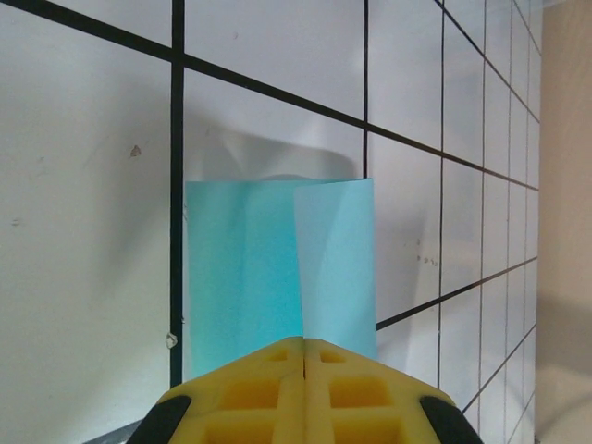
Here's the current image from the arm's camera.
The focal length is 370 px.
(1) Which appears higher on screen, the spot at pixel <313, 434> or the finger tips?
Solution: The finger tips.
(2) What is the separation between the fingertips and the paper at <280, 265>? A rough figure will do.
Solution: Roughly 0.04 metres.
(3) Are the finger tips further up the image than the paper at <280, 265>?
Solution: No.
